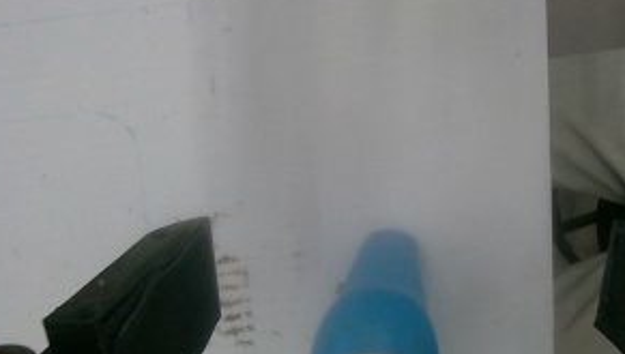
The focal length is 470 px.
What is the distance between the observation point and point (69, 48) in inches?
14.68

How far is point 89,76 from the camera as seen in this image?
37.1 centimetres

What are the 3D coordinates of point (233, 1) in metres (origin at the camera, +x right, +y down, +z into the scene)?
(-0.055, -0.124, 0.346)

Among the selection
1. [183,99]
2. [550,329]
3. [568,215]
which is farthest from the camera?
[568,215]

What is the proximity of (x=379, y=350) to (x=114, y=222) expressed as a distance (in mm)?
277

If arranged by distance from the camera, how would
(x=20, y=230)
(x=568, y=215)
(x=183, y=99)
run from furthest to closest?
(x=568, y=215)
(x=20, y=230)
(x=183, y=99)

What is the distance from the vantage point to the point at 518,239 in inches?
12.36

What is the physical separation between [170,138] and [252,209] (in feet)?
0.26

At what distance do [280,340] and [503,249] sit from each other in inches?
7.06

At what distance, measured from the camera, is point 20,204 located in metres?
0.39

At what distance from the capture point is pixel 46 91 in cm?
37.9

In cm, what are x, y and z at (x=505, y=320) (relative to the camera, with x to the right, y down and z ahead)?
(14.0, 10.4, 31.8)

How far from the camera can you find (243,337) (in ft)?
1.17

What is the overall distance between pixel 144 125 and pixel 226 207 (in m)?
0.09

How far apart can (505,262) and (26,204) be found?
0.37 m

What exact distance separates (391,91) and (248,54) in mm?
106

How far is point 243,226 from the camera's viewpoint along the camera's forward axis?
35.4 cm

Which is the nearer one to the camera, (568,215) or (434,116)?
(434,116)

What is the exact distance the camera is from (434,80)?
32.1 cm

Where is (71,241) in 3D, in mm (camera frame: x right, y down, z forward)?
(-187, 51, 382)

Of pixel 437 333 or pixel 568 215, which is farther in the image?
pixel 568 215

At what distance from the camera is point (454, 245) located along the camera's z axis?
1.060 feet
